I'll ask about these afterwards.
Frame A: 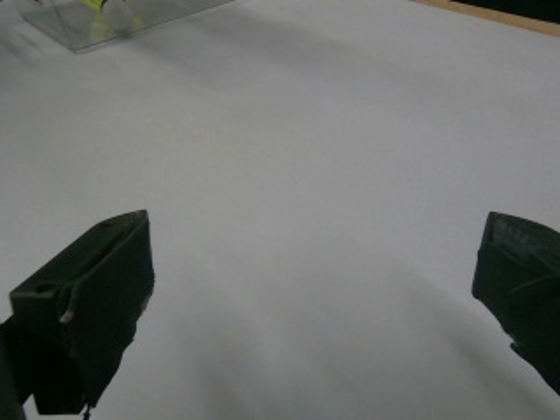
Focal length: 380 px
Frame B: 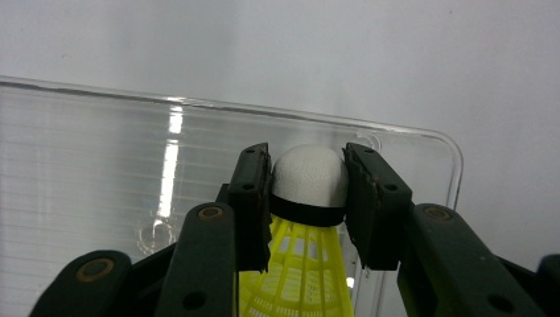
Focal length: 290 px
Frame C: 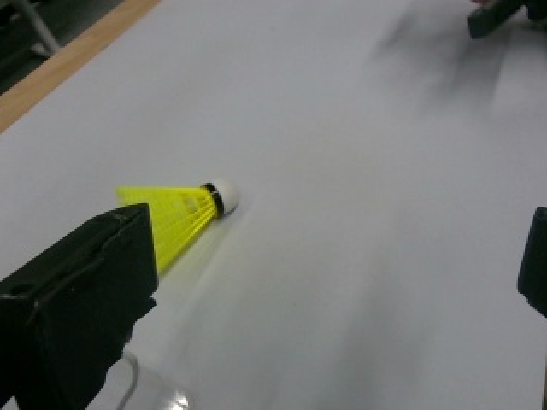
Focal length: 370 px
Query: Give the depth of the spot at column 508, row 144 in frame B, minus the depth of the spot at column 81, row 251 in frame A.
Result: 96 mm
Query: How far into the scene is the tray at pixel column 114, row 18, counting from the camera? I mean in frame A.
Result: 365 mm
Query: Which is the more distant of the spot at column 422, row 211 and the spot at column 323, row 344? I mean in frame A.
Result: the spot at column 422, row 211
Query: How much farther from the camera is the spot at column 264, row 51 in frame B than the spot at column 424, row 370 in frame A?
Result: 22 mm
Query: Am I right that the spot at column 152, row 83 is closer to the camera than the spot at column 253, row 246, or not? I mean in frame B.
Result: no
